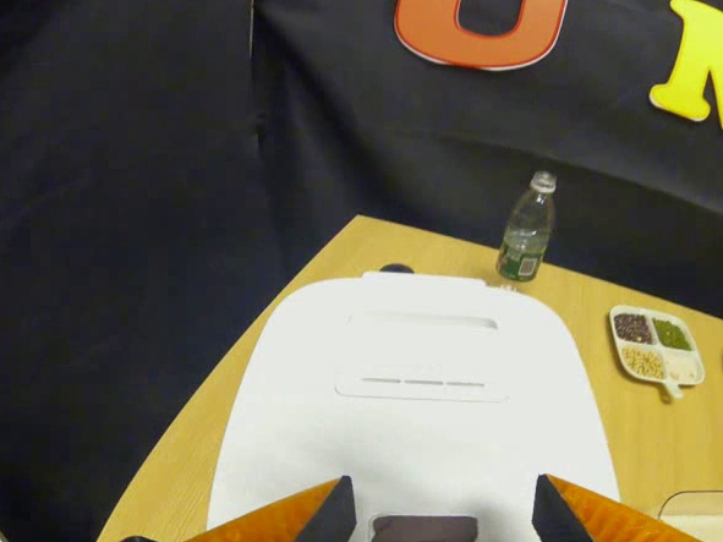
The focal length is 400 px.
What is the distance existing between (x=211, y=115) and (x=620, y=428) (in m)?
0.87

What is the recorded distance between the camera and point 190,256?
2.499 feet

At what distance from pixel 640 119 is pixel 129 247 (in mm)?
942

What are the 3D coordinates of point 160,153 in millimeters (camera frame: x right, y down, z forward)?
(-379, -249, 621)

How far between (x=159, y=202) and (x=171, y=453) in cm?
50.2

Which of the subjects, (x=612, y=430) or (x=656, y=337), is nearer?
(x=612, y=430)

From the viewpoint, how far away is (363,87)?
0.67m

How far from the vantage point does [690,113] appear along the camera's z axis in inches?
17.51

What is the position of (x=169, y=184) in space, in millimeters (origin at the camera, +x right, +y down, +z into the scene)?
(-371, -192, 663)

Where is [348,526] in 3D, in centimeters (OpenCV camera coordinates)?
(-1.3, 11.8, 13.1)

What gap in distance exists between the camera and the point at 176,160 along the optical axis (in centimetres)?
65.3

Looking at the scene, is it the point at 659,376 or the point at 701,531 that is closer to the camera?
the point at 701,531

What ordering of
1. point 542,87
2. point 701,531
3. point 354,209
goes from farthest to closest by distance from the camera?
point 354,209 → point 542,87 → point 701,531

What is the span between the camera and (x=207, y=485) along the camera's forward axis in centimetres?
33.5

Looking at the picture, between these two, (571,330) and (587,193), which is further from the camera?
(587,193)

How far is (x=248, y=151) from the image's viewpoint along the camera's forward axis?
758 mm

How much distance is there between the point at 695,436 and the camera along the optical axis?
31.5cm

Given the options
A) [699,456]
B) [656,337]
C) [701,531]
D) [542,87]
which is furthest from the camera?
[542,87]

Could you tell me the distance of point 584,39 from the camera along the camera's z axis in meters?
0.47

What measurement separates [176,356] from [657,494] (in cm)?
93.0

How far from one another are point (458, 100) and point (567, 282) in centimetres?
41.4

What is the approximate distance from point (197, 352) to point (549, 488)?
0.88 m

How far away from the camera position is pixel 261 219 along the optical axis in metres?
0.86
